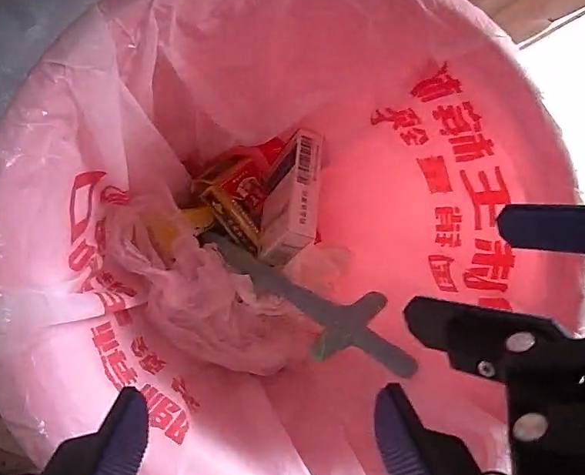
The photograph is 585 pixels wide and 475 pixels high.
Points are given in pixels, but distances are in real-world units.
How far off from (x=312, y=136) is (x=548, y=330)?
24.9 centimetres

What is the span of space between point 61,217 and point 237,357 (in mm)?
171

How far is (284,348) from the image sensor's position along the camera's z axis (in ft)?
1.140

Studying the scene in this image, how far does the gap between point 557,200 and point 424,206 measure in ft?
0.354

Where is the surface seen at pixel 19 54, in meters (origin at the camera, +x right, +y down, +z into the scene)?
(-0.269, -0.191, 0.395)

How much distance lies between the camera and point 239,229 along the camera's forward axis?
0.362 m

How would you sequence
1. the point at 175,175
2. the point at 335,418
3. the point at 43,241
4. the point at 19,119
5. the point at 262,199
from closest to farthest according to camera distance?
the point at 19,119, the point at 43,241, the point at 335,418, the point at 175,175, the point at 262,199

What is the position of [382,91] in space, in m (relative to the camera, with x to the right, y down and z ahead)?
(0.049, -0.079, 0.245)

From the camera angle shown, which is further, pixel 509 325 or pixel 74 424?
pixel 74 424

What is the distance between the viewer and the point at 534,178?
21.1 cm

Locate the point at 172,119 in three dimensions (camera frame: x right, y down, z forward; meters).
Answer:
(-0.065, -0.066, 0.251)

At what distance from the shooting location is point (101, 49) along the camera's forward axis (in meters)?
0.153

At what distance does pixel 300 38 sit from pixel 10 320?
17.8 centimetres

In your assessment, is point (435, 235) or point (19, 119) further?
point (435, 235)

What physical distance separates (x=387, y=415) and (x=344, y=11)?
170 mm

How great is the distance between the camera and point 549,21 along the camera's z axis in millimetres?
301

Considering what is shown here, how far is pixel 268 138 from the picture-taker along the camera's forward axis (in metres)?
0.332

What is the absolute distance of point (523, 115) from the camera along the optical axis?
0.200 meters

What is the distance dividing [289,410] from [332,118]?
19.2 cm

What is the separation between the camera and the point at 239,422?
27.6 centimetres

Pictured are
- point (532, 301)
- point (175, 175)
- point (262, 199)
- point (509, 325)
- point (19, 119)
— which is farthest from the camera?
point (262, 199)

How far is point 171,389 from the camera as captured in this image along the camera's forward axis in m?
0.255

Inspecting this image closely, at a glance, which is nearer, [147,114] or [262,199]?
[147,114]
